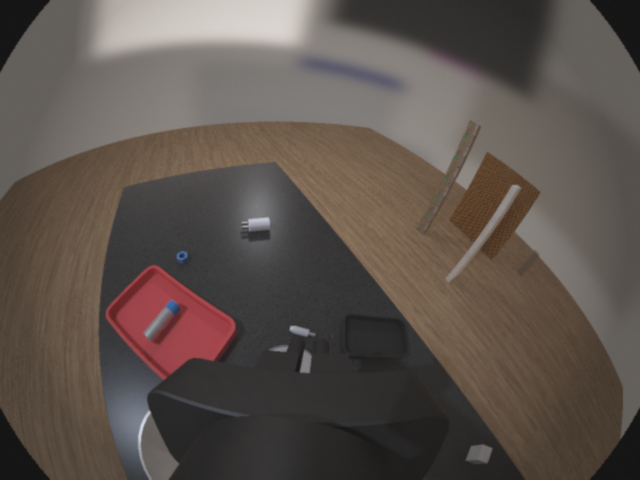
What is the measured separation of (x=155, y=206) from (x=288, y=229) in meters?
0.340

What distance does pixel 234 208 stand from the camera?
0.492 meters

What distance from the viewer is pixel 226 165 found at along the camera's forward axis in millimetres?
2428

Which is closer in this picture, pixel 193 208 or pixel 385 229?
pixel 193 208

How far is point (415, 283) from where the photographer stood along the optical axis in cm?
164.3

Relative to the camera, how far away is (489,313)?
1.530 m

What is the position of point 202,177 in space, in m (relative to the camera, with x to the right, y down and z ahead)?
(-0.336, -0.179, 0.566)

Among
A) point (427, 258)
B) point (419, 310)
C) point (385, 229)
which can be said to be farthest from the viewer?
point (385, 229)

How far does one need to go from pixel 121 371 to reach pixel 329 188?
7.919 ft

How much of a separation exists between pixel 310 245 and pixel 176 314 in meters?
0.283

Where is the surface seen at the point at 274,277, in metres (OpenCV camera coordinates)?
(-0.078, 0.065, 0.378)

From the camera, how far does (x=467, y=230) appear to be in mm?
2361

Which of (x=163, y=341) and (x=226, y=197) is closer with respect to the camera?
(x=163, y=341)

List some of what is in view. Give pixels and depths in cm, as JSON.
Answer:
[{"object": "battery", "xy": [161, 321], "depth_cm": 24.6}, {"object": "nut", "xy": [182, 259], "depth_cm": 34.5}, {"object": "plug", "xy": [301, 331], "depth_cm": 30.4}, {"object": "tray", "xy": [180, 334], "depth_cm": 25.9}]

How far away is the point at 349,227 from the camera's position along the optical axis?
6.537ft

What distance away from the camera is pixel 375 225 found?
2.103 meters

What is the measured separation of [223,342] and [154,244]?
0.260 metres

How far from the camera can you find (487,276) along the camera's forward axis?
190.3cm
